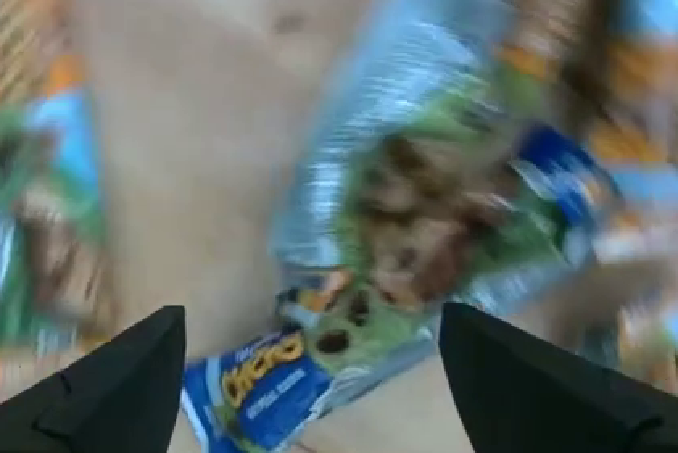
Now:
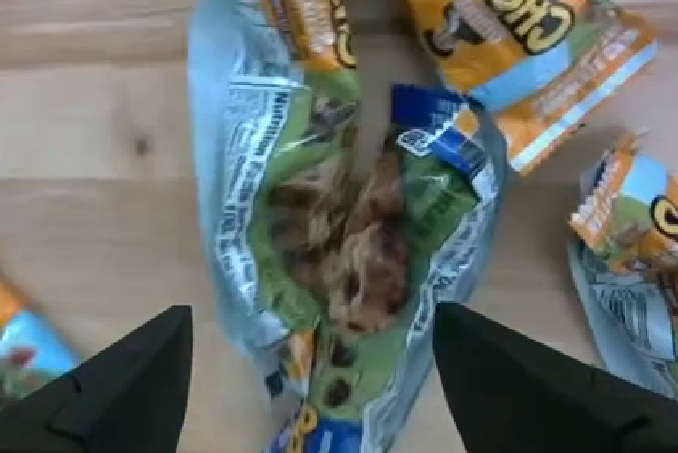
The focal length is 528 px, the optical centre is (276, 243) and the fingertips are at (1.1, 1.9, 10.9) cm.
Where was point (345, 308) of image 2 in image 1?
[388, 276]
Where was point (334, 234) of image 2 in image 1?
[411, 210]
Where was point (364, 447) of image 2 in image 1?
[319, 401]
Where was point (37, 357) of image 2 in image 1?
[64, 146]
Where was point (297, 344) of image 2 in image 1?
[333, 280]
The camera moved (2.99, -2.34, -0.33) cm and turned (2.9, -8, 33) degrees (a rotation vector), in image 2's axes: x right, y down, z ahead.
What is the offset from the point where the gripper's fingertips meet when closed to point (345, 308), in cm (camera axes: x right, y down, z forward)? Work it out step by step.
Same point in image 1: (388, 276)
Lens distortion: small
With the camera's turn undone = (388, 276) rotated by (-2.9, 8, -33) degrees = (472, 213)
Parallax in x = 472 - 345 = 127 px
Pixels from centre = 472 - 276 = 196 px
Depth = (focal length * move right - pixels from centre * move ahead) / parallax = (528 * 2.99 - 196 * (-0.33)) / 127 = (1578.72 - (-64.68)) / 127 = 1643.4 / 127 = 12.9 cm
Right of the camera = (x - centre x) * depth / focal length = (345 - 276) * 12.9 / 528 = 1.7 cm
Down from the camera = (y - centre y) * depth / focal length = (308 - 243) * 12.9 / 528 = 1.6 cm
From the fingertips = (right, down, depth) - fingertips = (1.7, 1.6, 12.9) - (1.1, 1.9, 10.9) = (0.6, -0.3, 2.0) cm
If I closed now, would that point be between the fingertips? no
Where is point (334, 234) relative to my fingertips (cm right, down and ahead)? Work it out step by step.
Same point in image 1: (411, 210)
Lens distortion: small
With the camera's turn undone = (411, 210) rotated by (-2.9, 8, -33) degrees = (453, 143)
Parallax in x = 453 - 334 = 119 px
Pixels from centre = 453 - 276 = 177 px
Depth = (focal length * move right - pixels from centre * move ahead) / parallax = (528 * 2.99 - 177 * (-0.33)) / 119 = (1578.72 - (-58.41)) / 119 = 1637.13 / 119 = 13.8 cm
Right of the camera = (x - centre x) * depth / focal length = (334 - 276) * 13.8 / 528 = 1.5 cm
Down from the camera = (y - centre y) * depth / focal length = (234 - 243) * 13.8 / 528 = -0.2 cm
From the fingertips = (right, down, depth) - fingertips = (1.5, -0.2, 13.8) - (1.1, 1.9, 10.9) = (0.4, -2.1, 2.9) cm
If I closed now, would that point be between the fingertips? no
